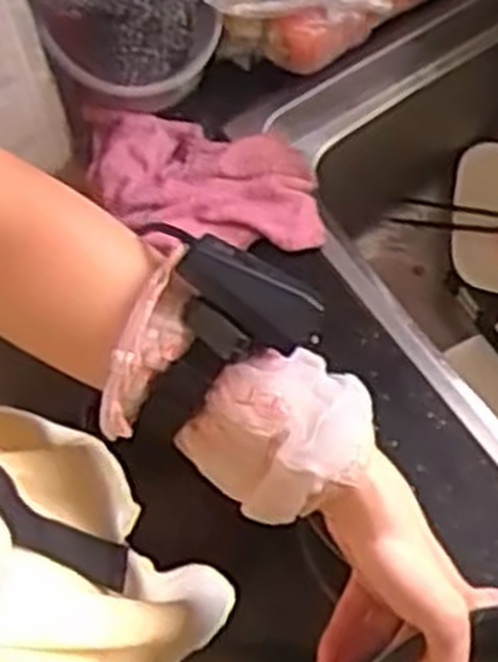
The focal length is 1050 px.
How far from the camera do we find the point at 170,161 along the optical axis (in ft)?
2.718

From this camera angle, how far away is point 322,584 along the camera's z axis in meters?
1.284

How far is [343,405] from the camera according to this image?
52.5 centimetres

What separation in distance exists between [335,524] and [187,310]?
13.7 cm

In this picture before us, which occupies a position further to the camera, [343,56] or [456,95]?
[456,95]

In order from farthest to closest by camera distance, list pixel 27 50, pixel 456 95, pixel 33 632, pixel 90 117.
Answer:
pixel 456 95 > pixel 90 117 > pixel 27 50 > pixel 33 632

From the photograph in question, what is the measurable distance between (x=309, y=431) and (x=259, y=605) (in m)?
0.988

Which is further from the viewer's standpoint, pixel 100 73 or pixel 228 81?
pixel 228 81

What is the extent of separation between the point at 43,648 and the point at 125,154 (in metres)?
0.443

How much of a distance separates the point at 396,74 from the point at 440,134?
0.169m

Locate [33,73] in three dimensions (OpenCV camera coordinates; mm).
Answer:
(-153, -184, 762)

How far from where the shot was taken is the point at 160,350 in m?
0.512

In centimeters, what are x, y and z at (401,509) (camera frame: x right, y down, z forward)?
(7.7, 9.0, 52.9)

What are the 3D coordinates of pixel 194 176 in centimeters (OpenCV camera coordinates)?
(-4.2, -12.0, 82.0)

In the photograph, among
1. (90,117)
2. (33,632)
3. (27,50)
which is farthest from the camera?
(90,117)

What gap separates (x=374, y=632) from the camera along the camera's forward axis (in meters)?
0.586

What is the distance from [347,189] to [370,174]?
0.100ft

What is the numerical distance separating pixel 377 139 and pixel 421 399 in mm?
372

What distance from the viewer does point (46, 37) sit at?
2.499ft

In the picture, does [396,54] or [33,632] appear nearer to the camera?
[33,632]

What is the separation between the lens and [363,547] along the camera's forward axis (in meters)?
0.530

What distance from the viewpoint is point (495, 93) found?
3.443 ft

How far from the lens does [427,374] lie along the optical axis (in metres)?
0.771
